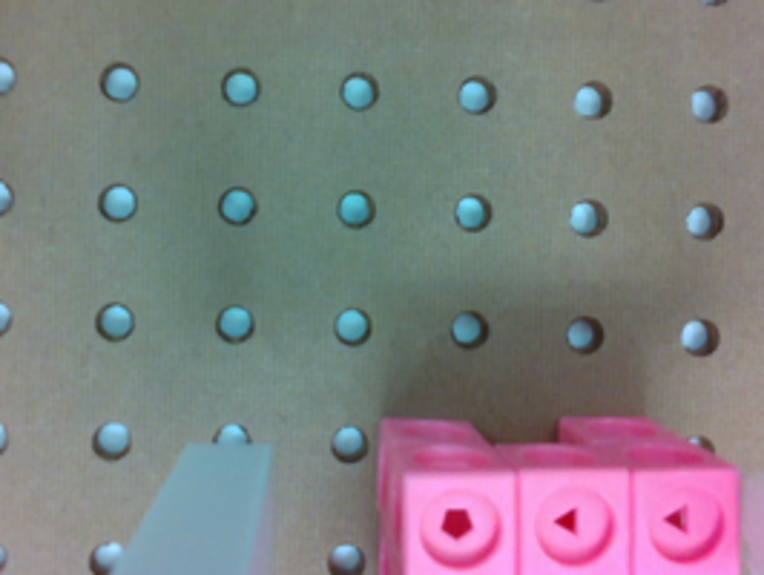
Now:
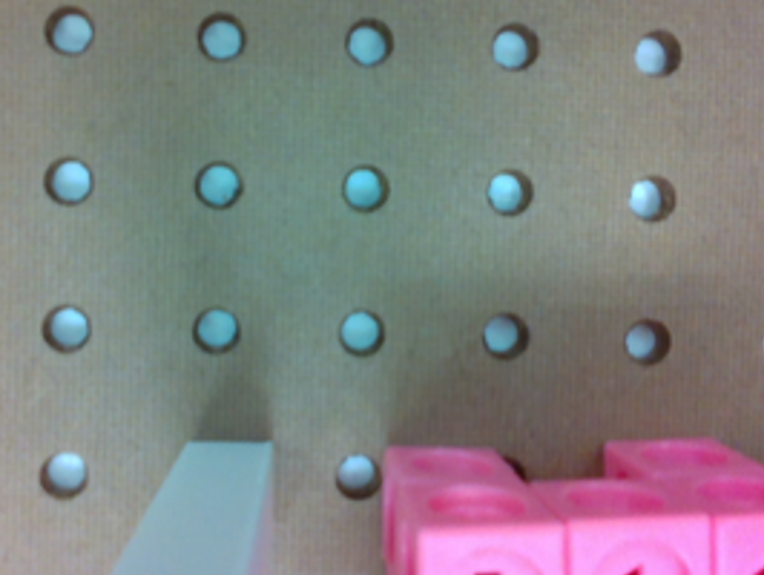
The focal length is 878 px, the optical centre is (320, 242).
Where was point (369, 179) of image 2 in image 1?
[359, 201]
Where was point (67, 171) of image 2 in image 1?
[116, 194]
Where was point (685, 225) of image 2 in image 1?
[615, 240]
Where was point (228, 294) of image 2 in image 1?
[245, 295]
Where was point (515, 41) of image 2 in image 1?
[477, 90]
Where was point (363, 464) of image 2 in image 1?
[353, 434]
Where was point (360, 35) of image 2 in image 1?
[352, 85]
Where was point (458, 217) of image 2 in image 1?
[431, 232]
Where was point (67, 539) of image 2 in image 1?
[113, 492]
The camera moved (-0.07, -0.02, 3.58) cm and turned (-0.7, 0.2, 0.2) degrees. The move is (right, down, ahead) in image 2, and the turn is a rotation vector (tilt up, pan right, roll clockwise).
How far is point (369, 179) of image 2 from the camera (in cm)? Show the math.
In image 1: (359, 201)
Lens distortion: small
With the camera's turn undone = (359, 201) rotated by (0.7, -0.2, -0.2) degrees = (356, 190)
Parallax in x = 356 - 369 = -13 px
Pixels from centre = 356 - 320 = 36 px
Depth = (focal length * move right - pixels from centre * move ahead) / parallax = (878 * (-0.07) - 36 * 3.58) / (-13) = (-61.46 - 128.88) / (-13) = -190.34 / (-13) = 14.6 cm
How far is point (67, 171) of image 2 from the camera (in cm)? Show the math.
In image 1: (116, 194)
Lens distortion: small
With the camera's turn undone = (116, 194) rotated by (0.7, -0.2, -0.2) degrees = (112, 184)
Parallax in x = 112 - 67 = 45 px
Pixels from centre = 112 - 320 = -208 px
Depth = (focal length * move right - pixels from centre * move ahead) / parallax = (878 * (-0.07) - (-208) * 3.58) / 45 = (-61.46 - (-744.64)) / 45 = 683.18 / 45 = 15.2 cm
